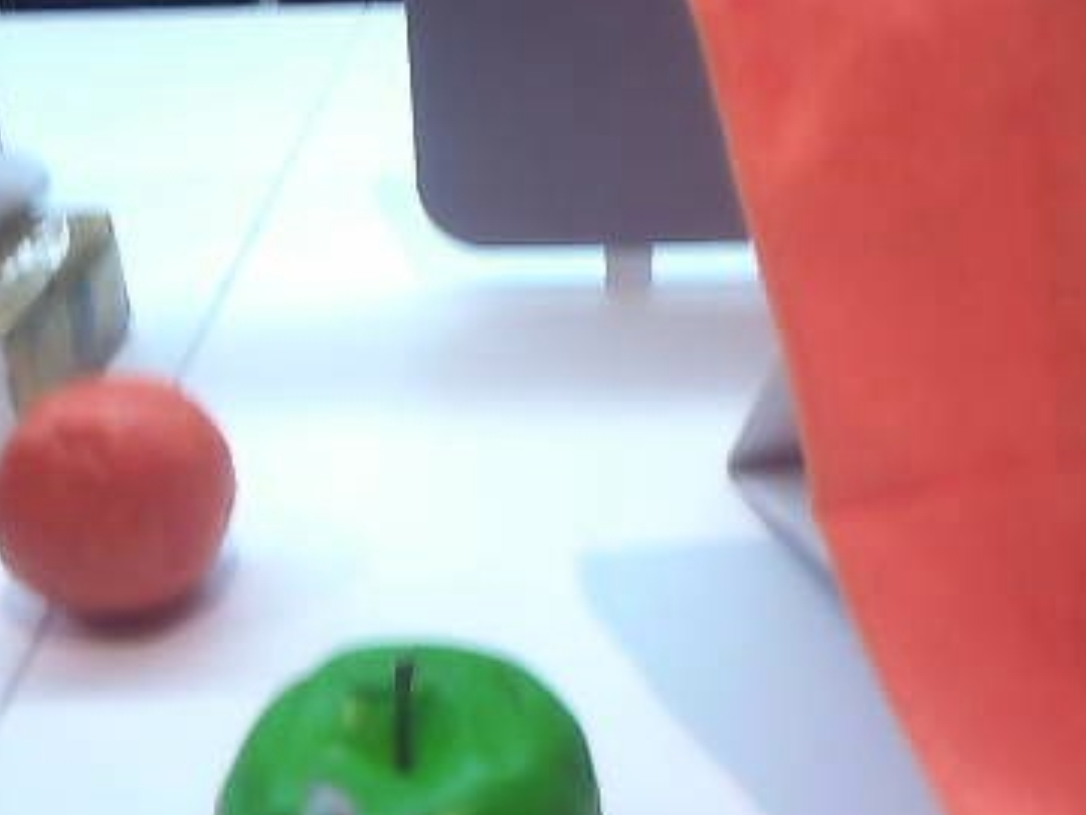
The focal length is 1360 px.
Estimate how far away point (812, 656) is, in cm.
40.2
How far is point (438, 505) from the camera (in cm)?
48.6
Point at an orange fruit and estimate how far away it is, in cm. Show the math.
Position in the image: (110, 493)
Endpoints: (111, 375), (111, 617)
Span in the image = 617 - 375 = 242 px
True span ~ 7.3 cm
Depth = focal length * true span / span in the image = 1360 * 7.3 / 242 = 41.0 cm
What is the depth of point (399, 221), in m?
0.764
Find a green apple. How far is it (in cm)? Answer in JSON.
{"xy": [447, 744], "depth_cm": 27.4}
